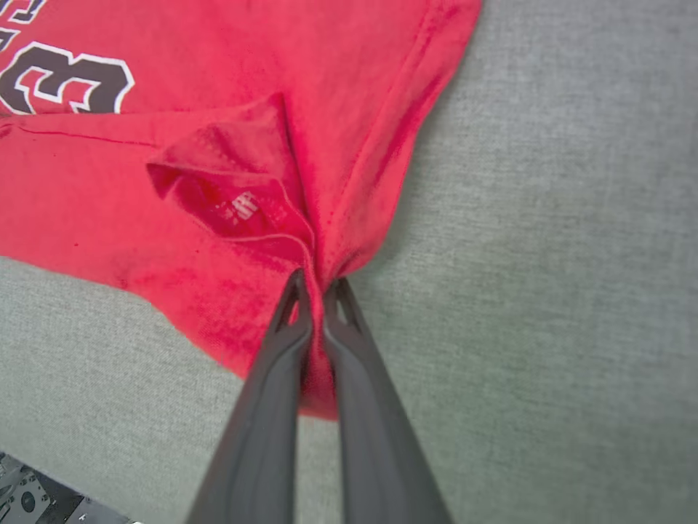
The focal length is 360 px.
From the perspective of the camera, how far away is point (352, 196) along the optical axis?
0.111 m

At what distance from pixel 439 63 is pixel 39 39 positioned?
0.199 meters

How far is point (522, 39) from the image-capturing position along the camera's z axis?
0.124 m

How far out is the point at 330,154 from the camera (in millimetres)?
119

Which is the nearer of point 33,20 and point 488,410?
point 488,410

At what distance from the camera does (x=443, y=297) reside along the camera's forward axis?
124 millimetres

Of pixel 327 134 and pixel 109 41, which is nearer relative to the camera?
pixel 327 134

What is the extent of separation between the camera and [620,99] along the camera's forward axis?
118mm

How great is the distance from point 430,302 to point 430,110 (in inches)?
2.62

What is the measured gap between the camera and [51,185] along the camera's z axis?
150 mm

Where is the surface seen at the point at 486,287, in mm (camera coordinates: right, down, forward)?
(45, 8, 122)

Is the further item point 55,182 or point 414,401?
point 55,182

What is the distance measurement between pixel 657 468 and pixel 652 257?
0.213 feet

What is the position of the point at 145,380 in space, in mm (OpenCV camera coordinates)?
(-89, 52, 146)

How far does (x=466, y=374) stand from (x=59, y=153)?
19.7cm

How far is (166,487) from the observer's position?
0.147m

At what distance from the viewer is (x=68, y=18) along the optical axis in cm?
15.8

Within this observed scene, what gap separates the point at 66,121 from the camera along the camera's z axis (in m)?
0.150

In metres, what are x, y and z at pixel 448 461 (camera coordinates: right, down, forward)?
(0.034, 0.068, 0.124)

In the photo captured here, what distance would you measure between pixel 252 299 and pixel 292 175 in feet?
0.160

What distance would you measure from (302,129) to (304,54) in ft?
0.093
